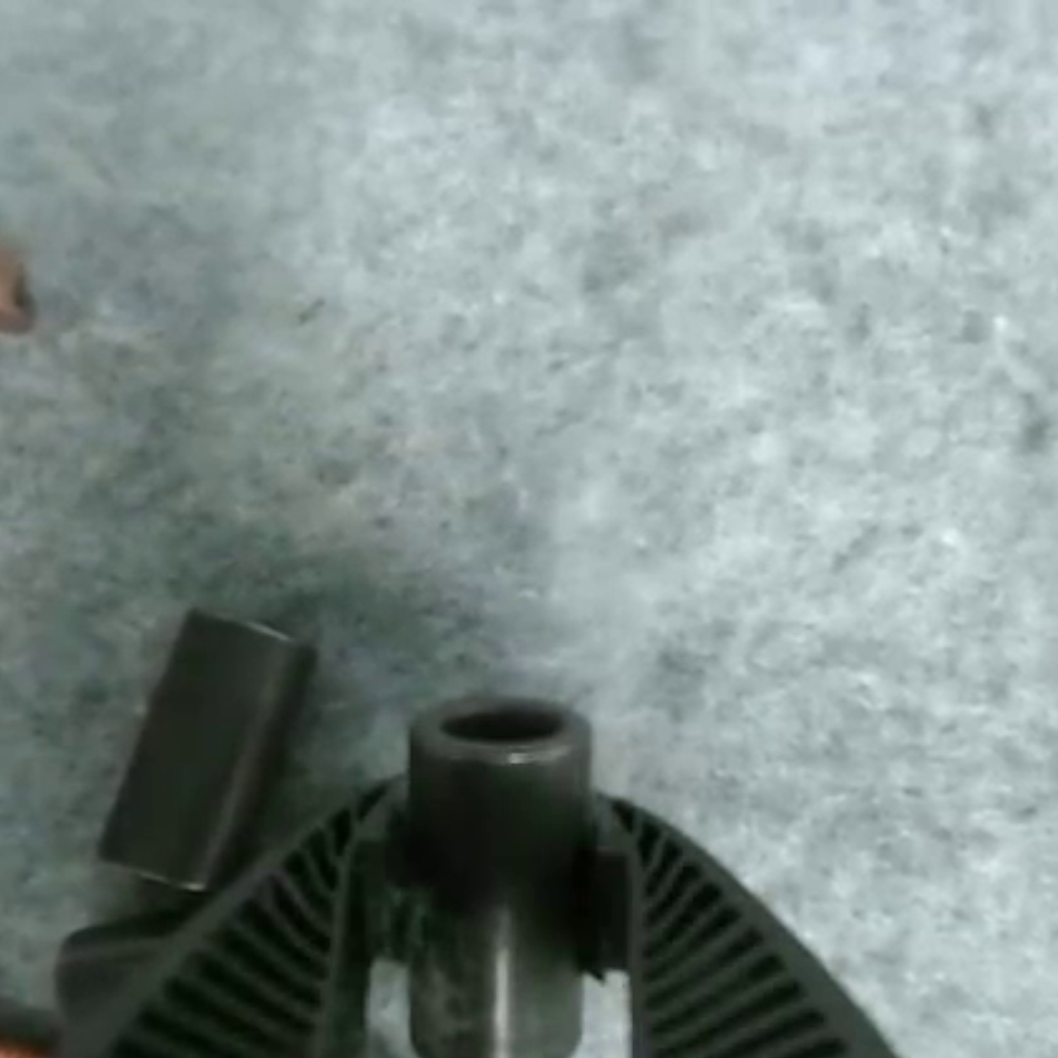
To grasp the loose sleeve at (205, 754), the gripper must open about 0.017 meters.
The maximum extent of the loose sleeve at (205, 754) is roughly 0.033 meters.
